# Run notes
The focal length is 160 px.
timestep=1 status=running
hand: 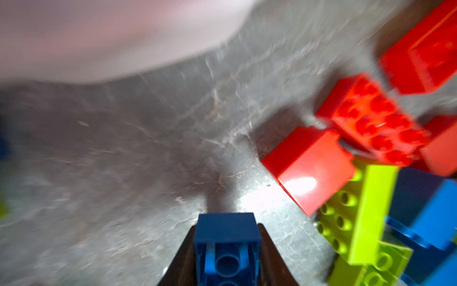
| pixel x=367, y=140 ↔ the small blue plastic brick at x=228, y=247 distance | 0.107 m |
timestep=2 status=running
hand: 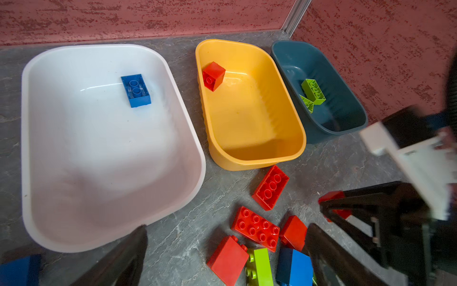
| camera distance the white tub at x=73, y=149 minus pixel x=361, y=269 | 0.157 m |
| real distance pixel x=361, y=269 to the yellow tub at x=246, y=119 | 0.281 m |
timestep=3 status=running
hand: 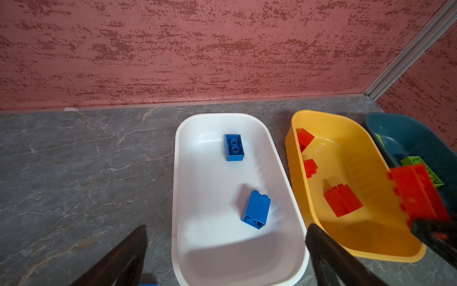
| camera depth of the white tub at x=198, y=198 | 0.270 m |
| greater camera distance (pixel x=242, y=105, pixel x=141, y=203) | Pixel x=242, y=105 |
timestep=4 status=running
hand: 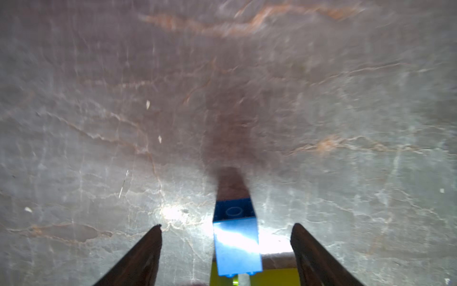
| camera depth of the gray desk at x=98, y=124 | 0.139 m |
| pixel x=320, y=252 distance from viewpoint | 0.071 m |
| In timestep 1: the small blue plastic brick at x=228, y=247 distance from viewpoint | 0.079 m |
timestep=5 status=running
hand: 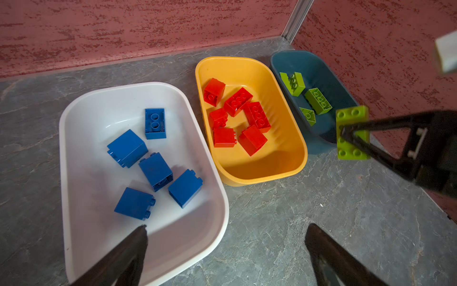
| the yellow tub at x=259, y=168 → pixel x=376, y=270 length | 0.248 m |
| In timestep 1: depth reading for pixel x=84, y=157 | 0.110 m |
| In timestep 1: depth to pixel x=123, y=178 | 0.114 m |
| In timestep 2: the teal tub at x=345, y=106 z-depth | 0.376 m |
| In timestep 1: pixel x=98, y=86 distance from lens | 0.103 m |
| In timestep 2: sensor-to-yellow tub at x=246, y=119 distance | 0.329 m |
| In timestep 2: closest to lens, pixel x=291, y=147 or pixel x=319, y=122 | Pixel x=291, y=147 |
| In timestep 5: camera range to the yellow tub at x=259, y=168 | 0.303 m |
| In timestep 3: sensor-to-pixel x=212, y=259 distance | 0.224 m |
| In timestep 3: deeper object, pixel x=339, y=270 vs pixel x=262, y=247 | Pixel x=262, y=247 |
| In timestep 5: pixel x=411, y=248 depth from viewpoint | 0.303 m |
